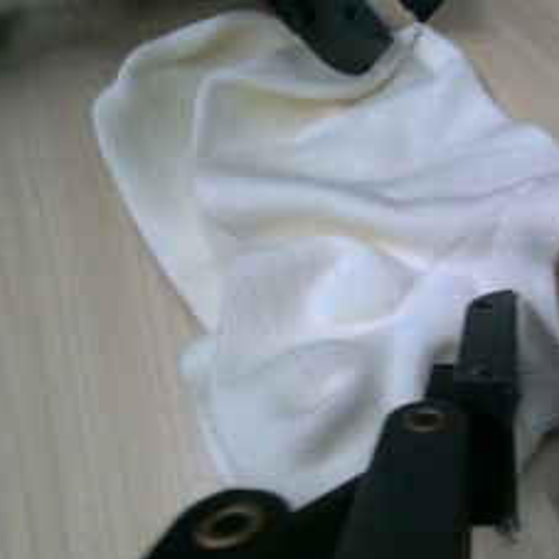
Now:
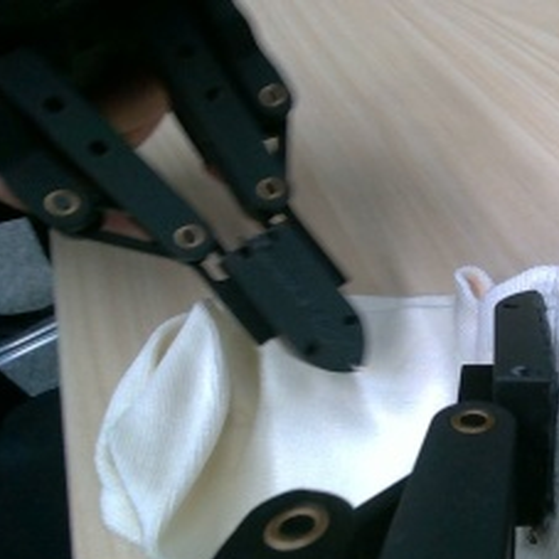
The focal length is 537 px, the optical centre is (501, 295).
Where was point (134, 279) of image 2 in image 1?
[30, 141]
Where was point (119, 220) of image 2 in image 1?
moved
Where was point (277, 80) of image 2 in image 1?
moved
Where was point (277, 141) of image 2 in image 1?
moved
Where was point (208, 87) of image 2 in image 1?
out of view
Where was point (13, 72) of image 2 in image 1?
out of view
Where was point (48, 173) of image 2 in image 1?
out of view
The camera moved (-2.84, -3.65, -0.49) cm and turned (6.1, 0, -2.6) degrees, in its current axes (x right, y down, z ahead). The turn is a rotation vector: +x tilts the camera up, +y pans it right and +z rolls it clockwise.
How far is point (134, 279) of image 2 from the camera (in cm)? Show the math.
Match in image 1: (30, 141)
Lens distortion: small
Without the rotation = (30, 141) rotated by (-6.1, 0, 2.6) degrees = (48, 181)
Disparity in y = 181 - 279 = -98 px
Pixels from centre = 181 - 295 = -114 px
Depth = (focal length · move down - pixels from centre · move ahead) / disparity = (537 · (-3.65) - (-114) · (-0.49)) / (-98) = (-1960.05 - 55.86) / (-98) = -2015.91 / (-98) = 20.6 cm
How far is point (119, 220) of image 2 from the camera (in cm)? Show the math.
Match in image 1: it moved, so can't triangulate
Depth by eye ≈ 11.6 cm
